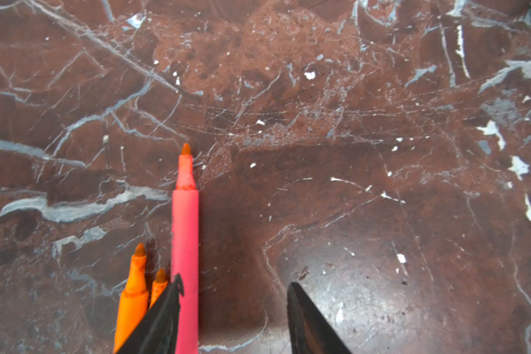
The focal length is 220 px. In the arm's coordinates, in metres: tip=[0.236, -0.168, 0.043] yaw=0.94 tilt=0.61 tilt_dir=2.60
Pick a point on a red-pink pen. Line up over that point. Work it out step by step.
Red-pink pen: at (185, 233)
Spot straight below the gripper: (234, 271)
Offset right in the image ≈ -0.028 m
Offset up in the image ≈ 0.021 m
Image right, in the arm's axes = (cos(yaw), sin(yaw)) = (cos(0.94), sin(0.94)) = (0.590, 0.808)
Image up, in the arm's axes = (-sin(yaw), cos(yaw)) = (-0.808, 0.590)
Move = offset right × image right + offset up × image up = -0.028 × (0.590, 0.808) + 0.021 × (-0.808, 0.590) = (-0.033, -0.010) m
New position = tip + move = (0.236, -0.168) + (-0.033, -0.010) = (0.203, -0.178) m
Length of the move = √((-0.033)² + (-0.010)²) = 0.034 m
Lined up already (within 0.02 m)? 0.034 ≥ 0.02, so no
